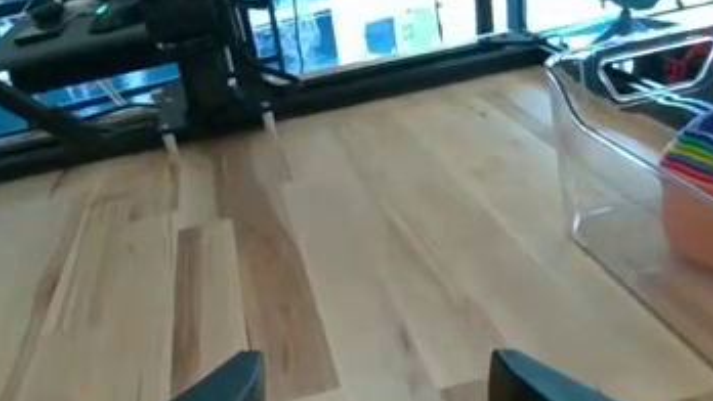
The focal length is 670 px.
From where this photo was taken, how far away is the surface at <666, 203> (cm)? 34.6 centimetres
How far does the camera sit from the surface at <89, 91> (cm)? 103.2 centimetres
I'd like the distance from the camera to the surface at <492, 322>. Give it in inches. 14.2 inches
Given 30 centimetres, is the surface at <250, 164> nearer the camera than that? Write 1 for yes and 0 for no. 0
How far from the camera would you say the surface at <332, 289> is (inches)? 16.2 inches
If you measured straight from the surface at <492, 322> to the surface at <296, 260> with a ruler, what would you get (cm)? 14.9 centimetres
